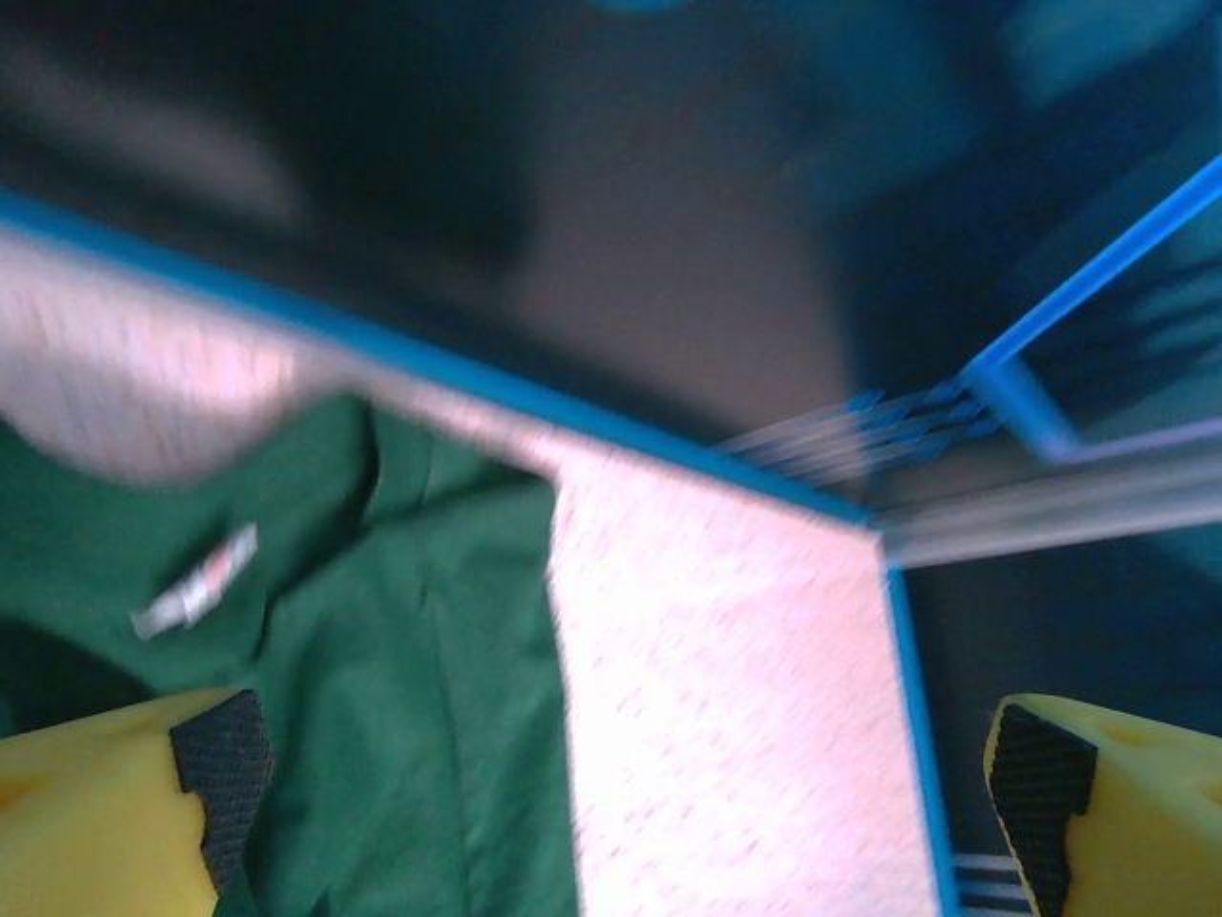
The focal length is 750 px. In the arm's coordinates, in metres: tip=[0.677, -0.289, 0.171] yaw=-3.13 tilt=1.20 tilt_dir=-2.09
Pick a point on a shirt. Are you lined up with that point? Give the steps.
Shirt: at (400, 690)
Spot straight below the gripper: (150, 767)
Gap right in the image ≈ 0.064 m
Gap up in the image ≈ 0.026 m
Image right, in the arm's axes = (cos(yaw), sin(yaw)) = (cos(-3.13), sin(-3.13)) = (-1.000, -0.012)
Image up, in the arm's axes = (-sin(yaw), cos(yaw)) = (0.012, -1.000)
Move = gap right × image right + gap up × image up = 0.064 × (-1.000, -0.012) + 0.026 × (0.012, -1.000) = (-0.064, -0.027) m
Target = tip + move = (0.677, -0.289) + (-0.064, -0.027) = (0.613, -0.316) m
Length of the move = √((-0.064)² + (-0.027)²) = 0.069 m
Lined up (within 0.02 m)? 0.069 ≥ 0.02, so no
